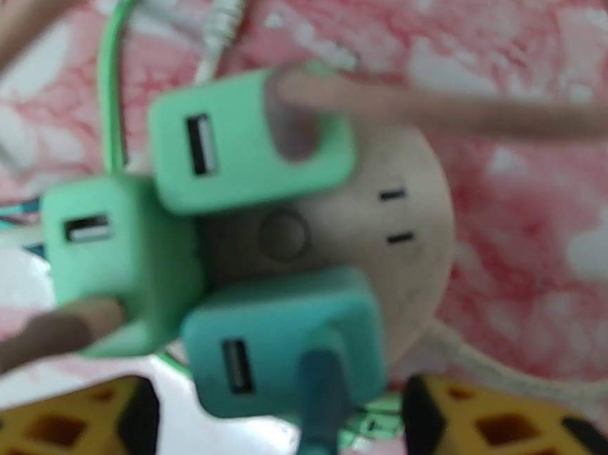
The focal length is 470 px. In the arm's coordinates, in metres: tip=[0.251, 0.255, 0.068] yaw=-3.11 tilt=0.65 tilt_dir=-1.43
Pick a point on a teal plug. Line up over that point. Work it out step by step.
Teal plug: pixel (280, 338)
Spot straight below the gripper: (291, 408)
Offset right in the image: about -0.001 m
Offset up in the image: about 0.017 m
Image right, in the arm's axes = (cos(yaw), sin(yaw)) = (cos(-3.11), sin(-3.11)) = (-1.000, -0.032)
Image up, in the arm's axes = (-sin(yaw), cos(yaw)) = (0.032, -1.000)
Move = offset right * image right + offset up * image up = -0.001 * (-1.000, -0.032) + 0.017 * (0.032, -1.000) = (0.002, -0.017) m
Goal = tip + move = (0.251, 0.255) + (0.002, -0.017) = (0.253, 0.238) m
Distance to move = sqrt(0.002^2 + (-0.017)^2) = 0.017 m
Lined up already (within 0.02 m)? 0.017 < 0.02, so yes
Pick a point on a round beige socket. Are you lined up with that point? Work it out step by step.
Round beige socket: pixel (415, 186)
Spot straight below the gripper: (291, 408)
Offset right in the image: about 0.034 m
Offset up in the image: about 0.052 m
Image right, in the arm's axes = (cos(yaw), sin(yaw)) = (cos(-3.11), sin(-3.11)) = (-1.000, -0.032)
Image up, in the arm's axes = (-sin(yaw), cos(yaw)) = (0.032, -1.000)
Move = offset right * image right + offset up * image up = 0.034 * (-1.000, -0.032) + 0.052 * (0.032, -1.000) = (-0.032, -0.053) m
Goal = tip + move = (0.251, 0.255) + (-0.032, -0.053) = (0.219, 0.202) m
Distance to move = sqrt((-0.032)^2 + (-0.053)^2) = 0.062 m
Lined up (within 0.02 m)? 0.062 >= 0.02, so no
